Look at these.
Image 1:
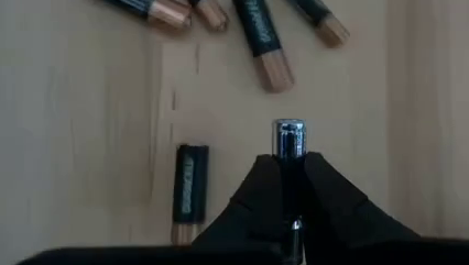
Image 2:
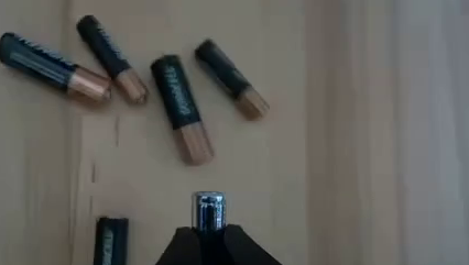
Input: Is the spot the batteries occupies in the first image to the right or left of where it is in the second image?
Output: Right.
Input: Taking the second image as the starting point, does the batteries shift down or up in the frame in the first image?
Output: Up.
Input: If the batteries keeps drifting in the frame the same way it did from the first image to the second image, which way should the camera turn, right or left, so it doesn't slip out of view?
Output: Left.
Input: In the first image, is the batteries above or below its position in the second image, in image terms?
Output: Above.
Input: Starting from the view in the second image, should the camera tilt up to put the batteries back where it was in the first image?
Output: No.
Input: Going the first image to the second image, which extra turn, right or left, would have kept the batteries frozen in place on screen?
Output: Left.
